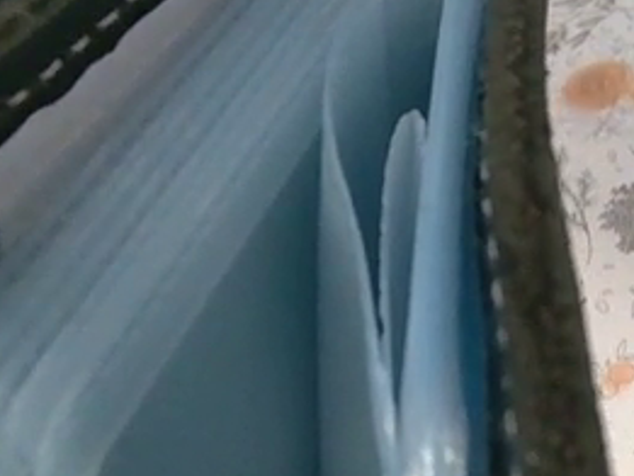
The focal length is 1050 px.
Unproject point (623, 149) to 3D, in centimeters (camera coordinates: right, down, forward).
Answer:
(16.4, -4.7, 54.9)

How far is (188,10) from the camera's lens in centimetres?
8.7

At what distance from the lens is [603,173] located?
1.782 ft

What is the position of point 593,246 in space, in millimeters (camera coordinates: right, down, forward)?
(140, 4, 515)

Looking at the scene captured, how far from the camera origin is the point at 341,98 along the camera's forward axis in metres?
0.081

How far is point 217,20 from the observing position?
8.6 cm

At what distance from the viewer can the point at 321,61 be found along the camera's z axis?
8.2 cm

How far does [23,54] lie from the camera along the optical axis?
8.1cm

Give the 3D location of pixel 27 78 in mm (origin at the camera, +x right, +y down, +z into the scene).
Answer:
(-21, -11, 82)

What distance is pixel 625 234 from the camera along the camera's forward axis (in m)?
0.509

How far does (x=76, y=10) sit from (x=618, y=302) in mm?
437

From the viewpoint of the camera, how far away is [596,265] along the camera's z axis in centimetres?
50.6

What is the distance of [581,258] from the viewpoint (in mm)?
513
